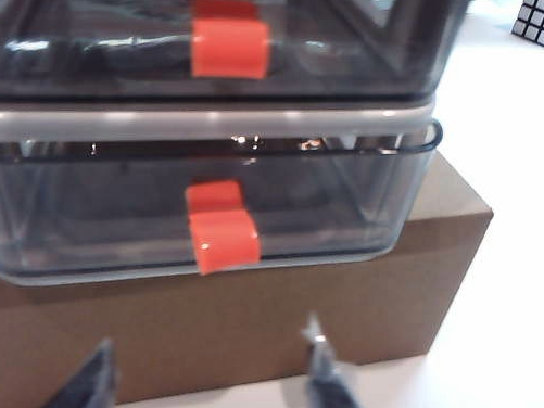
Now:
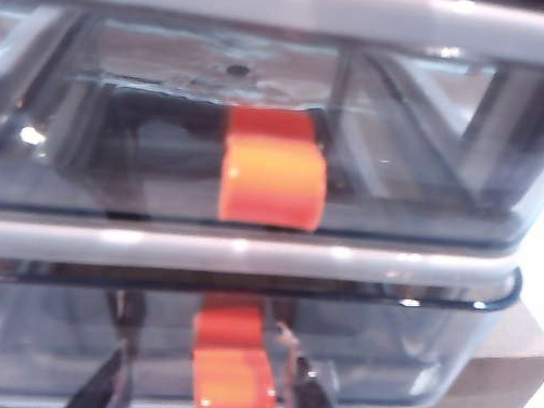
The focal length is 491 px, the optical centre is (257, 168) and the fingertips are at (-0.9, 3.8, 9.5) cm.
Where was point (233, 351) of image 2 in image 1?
[221, 212]
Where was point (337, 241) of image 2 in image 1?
[288, 105]
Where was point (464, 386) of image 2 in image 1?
[416, 244]
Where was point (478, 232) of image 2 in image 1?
[398, 87]
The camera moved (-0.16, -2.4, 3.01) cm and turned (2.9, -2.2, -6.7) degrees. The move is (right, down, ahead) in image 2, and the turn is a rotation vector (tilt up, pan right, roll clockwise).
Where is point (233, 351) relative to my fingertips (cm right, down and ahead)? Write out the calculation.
Same point in image 1: (221, 212)
Lens distortion: small
With the camera's turn undone = (221, 212) rotated by (-2.9, 2.2, 6.7) degrees = (233, 234)
Shift in y = 234 - 351 = -117 px
Pixels from centre = 234 - 168 = 66 px
Depth = (focal length * move down - pixels from centre * move ahead) / shift = (491 * (-2.4) - 66 * 3.01) / (-117) = (-1178.4 - 198.66) / (-117) = -1377.06 / (-117) = 11.8 cm
Right of the camera = (x - centre x) * depth / focal length = (233 - 257) * 11.8 / 491 = -0.6 cm
Down from the camera = (y - centre y) * depth / focal length = (351 - 168) * 11.8 / 491 = 4.4 cm
From the fingertips = (right, down, depth) - fingertips = (-0.6, 4.4, 11.8) - (-0.9, 3.8, 9.5) = (0.3, 0.6, 2.3) cm
Between the fingers? no
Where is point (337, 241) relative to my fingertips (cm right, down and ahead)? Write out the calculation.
Same point in image 1: (288, 105)
Lens distortion: small
With the camera's turn undone = (288, 105) rotated by (-2.9, 2.2, 6.7) degrees = (312, 135)
Shift in y = 135 - 241 = -106 px
Pixels from centre = 135 - 168 = -33 px
Depth = (focal length * move down - pixels from centre * move ahead) / shift = (491 * (-2.4) - (-33) * 3.01) / (-106) = (-1178.4 - (-99.33)) / (-106) = -1079.07 / (-106) = 10.2 cm
Right of the camera = (x - centre x) * depth / focal length = (337 - 257) * 10.2 / 491 = 1.7 cm
Down from the camera = (y - centre y) * depth / focal length = (241 - 168) * 10.2 / 491 = 1.5 cm
From the fingertips = (right, down, depth) - fingertips = (1.7, 1.5, 10.2) - (-0.9, 3.8, 9.5) = (2.6, -2.3, 0.7) cm
Between the fingers? no
